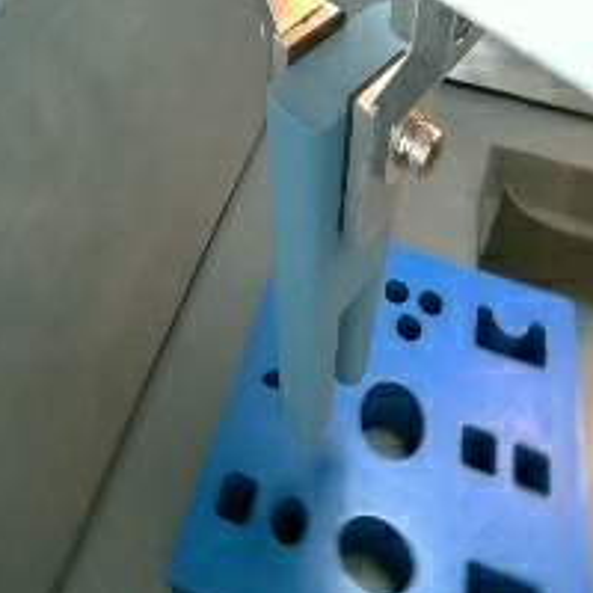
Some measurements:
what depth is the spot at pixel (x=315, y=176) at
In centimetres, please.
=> 12 cm
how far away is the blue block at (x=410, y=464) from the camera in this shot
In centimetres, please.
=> 29 cm
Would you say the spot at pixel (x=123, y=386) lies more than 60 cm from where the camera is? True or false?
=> false
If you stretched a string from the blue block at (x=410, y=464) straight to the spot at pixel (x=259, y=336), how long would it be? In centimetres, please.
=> 12 cm
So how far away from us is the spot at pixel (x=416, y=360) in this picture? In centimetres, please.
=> 32 cm
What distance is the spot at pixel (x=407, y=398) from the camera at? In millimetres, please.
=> 319 mm
